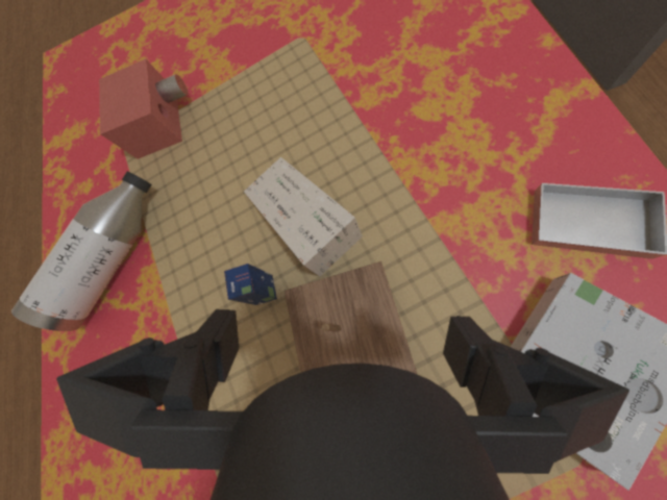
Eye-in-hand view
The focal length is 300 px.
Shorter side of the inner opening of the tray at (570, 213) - 5.5 centimetres
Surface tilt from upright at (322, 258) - 0 deg
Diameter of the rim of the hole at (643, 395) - 2.4 centimetres
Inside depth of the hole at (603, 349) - 0.6 centimetres
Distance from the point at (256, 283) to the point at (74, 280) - 21.8 centimetres
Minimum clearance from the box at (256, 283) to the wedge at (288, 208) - 3.8 centimetres
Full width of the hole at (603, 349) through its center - 1.3 centimetres
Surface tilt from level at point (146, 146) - 90 deg
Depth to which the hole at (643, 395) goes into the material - 0.3 centimetres
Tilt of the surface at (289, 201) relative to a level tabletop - 21 deg
